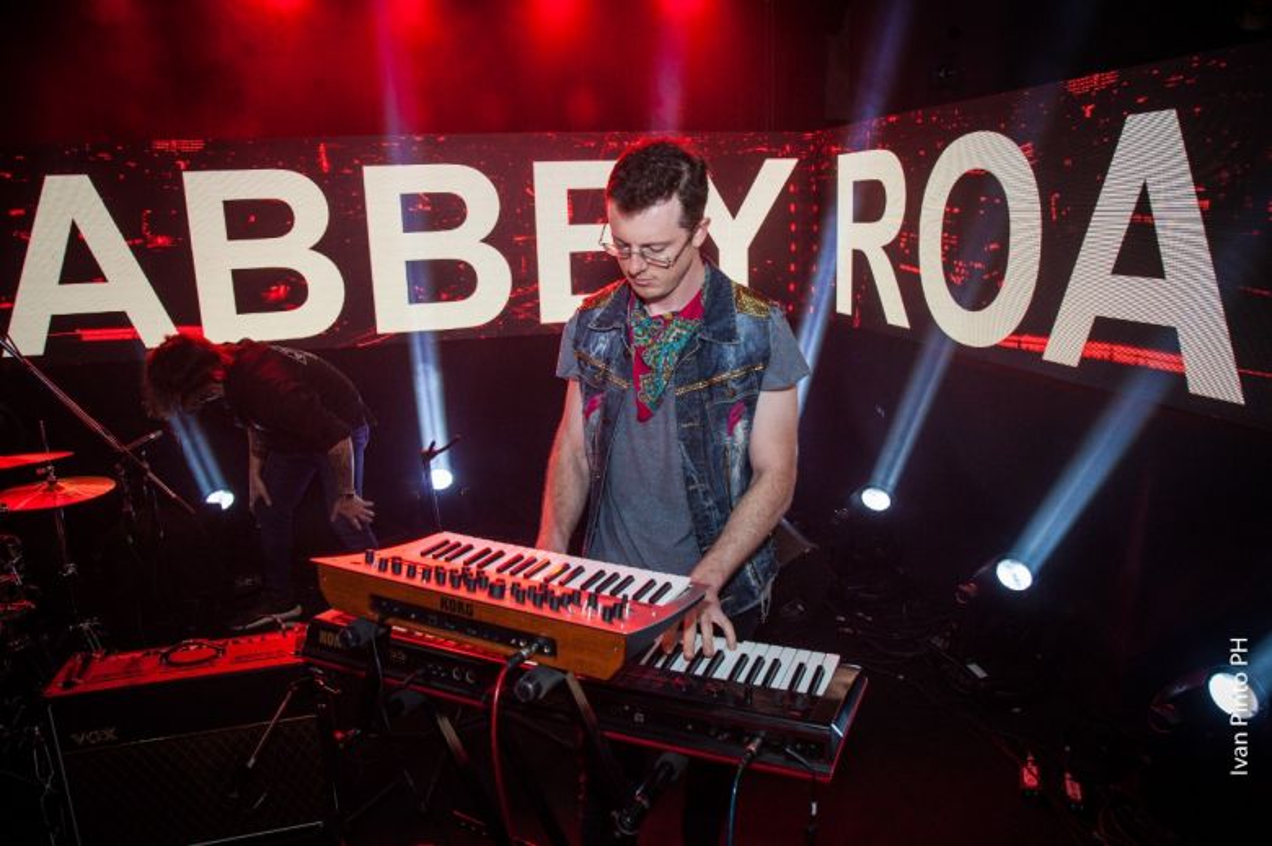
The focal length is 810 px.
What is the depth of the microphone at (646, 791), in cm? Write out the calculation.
Edge pixels: (676, 753), (615, 837)
Real size across the view ≈ 21.2 cm
Apparent size = sqrt((676 - 615)^2 + (837 - 753)^2) = 104 px
Depth = focal length * real size / apparent size = 810 * 21.2 / 104 = 165.1 cm
